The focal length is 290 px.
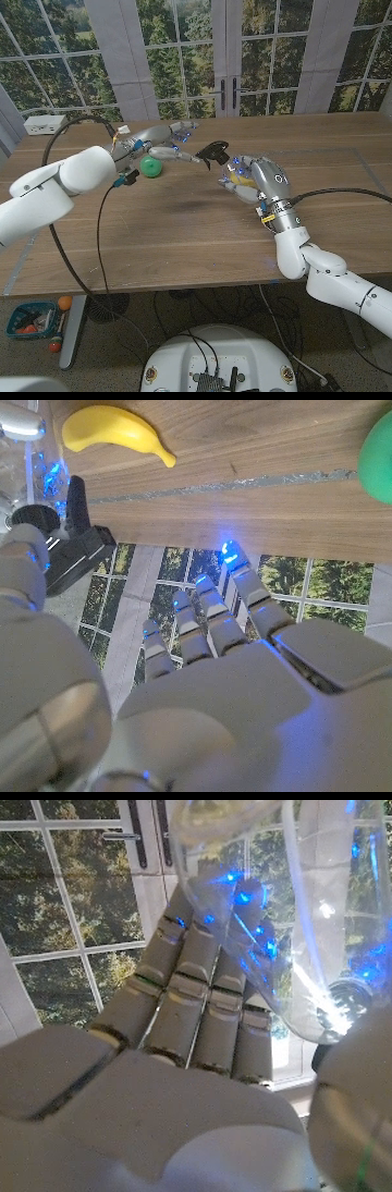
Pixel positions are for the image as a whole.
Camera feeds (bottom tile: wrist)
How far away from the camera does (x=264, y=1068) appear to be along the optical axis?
0.353 ft

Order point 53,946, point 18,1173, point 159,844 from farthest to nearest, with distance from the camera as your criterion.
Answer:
point 53,946 → point 159,844 → point 18,1173

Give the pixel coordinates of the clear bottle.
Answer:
(322,901)

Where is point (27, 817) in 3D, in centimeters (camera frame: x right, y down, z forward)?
(-24.6, -25.1, 51.0)

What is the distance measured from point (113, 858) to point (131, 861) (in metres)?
0.029

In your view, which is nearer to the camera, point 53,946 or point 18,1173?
point 18,1173

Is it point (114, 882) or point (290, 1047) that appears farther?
point (290, 1047)

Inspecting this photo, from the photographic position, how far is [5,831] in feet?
1.694

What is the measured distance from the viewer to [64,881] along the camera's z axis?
55.5 cm

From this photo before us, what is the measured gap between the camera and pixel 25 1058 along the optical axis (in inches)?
2.81

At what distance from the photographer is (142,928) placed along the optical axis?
23.93 inches

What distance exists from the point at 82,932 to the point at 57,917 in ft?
0.141

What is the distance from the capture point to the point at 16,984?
0.625 meters

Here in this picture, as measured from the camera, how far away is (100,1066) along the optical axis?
7.5 centimetres

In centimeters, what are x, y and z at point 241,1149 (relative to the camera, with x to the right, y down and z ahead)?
(1.0, 2.9, 5.7)

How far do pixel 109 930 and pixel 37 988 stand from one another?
175 millimetres

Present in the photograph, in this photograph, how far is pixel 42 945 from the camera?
59.8cm

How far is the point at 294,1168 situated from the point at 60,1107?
0.049 metres
